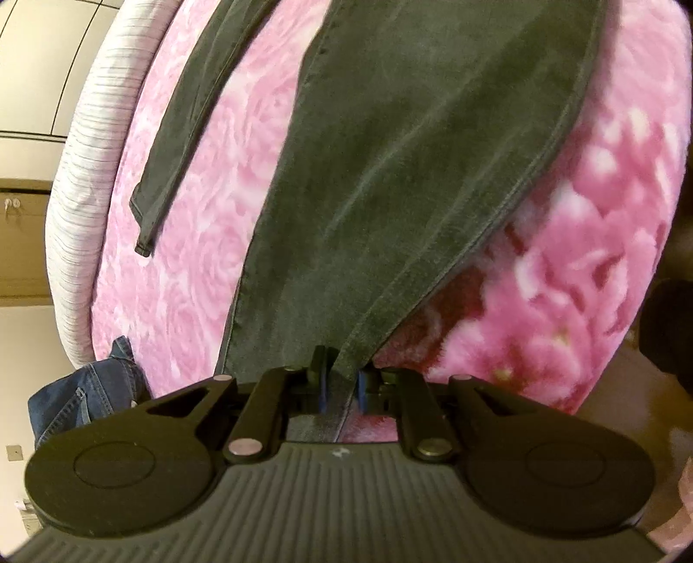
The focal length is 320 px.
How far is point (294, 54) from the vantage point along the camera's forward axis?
0.642 ft

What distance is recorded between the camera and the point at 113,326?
517mm

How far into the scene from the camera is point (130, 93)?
462mm

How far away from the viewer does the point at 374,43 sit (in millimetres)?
141

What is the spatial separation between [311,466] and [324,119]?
0.162m

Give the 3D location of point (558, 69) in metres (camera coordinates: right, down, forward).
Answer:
(0.085, -0.083, 0.083)

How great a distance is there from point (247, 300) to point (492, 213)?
0.518 feet

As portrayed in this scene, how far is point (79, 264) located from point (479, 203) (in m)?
0.806

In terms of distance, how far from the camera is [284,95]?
202mm

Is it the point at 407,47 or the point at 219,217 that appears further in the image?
the point at 219,217

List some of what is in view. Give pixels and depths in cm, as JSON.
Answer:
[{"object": "dark grey trousers", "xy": [389, 151], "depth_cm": 14.1}, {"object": "pale striped sheet", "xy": [82, 185], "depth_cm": 50.4}, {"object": "pink floral blanket", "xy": [195, 208], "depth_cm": 28.4}]

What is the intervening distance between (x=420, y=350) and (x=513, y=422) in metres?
0.079

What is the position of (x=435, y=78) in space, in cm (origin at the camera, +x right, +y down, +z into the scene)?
(4.4, -9.4, 12.3)

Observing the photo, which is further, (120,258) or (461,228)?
(120,258)

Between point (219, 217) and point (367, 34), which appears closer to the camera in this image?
point (367, 34)

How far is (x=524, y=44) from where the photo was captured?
9.0 centimetres

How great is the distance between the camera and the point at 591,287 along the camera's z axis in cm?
9.5

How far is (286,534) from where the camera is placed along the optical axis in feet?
0.125
